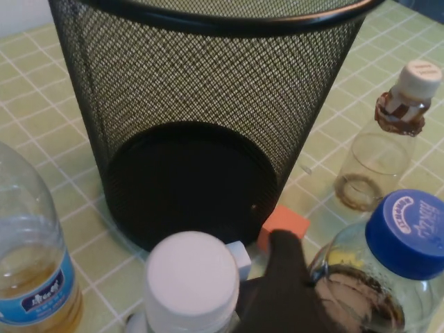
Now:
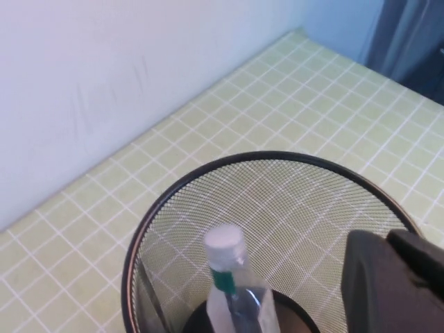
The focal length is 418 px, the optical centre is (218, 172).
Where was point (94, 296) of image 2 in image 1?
[33, 112]
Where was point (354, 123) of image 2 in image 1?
hidden
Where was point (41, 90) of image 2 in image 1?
out of view
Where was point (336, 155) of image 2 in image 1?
hidden
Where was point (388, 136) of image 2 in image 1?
[379, 34]
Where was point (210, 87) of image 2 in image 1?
out of view
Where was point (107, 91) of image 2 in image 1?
out of view
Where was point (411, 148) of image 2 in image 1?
[401, 46]
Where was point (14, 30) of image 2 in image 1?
out of view
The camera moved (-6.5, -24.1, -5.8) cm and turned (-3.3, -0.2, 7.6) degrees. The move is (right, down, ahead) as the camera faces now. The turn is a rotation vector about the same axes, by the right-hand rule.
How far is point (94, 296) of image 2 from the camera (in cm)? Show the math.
Match in image 1: (33, 112)
Lens distortion: small
With the camera's turn undone = (33, 112) rotated by (3.3, 0.2, -7.6) degrees = (25, 113)
Disparity in y = 113 - 296 = -183 px
Pixels from centre = 113 - 172 = -59 px
Depth = (focal length * move down - pixels from centre * move ahead) / disparity = (418 * (-24.1) - (-59) * (-5.8)) / (-183) = (-10073.8 - 342.2) / (-183) = -10416 / (-183) = 56.9 cm
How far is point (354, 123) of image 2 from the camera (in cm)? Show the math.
Match in image 1: hidden, so can't triangulate
Estimated depth ~ 76.8 cm
